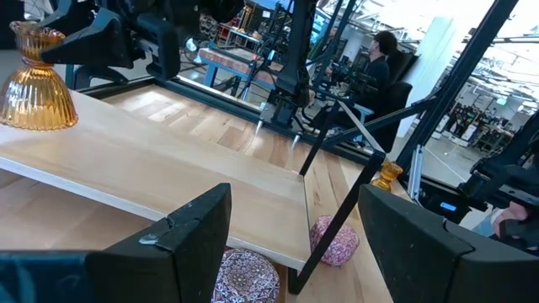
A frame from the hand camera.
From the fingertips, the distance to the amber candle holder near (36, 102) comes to 297 millimetres.
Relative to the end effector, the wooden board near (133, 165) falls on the left.
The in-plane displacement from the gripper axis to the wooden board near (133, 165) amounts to 166 millimetres left and 61 millimetres down.
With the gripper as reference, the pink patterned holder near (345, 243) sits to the right.
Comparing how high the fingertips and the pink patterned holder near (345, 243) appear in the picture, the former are higher.
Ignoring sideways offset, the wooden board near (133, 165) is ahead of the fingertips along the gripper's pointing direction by 186 millimetres.
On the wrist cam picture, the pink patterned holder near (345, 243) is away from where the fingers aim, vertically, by 164 millimetres down.
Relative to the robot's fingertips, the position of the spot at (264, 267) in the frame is lower.
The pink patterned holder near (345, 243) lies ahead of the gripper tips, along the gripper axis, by 183 millimetres.
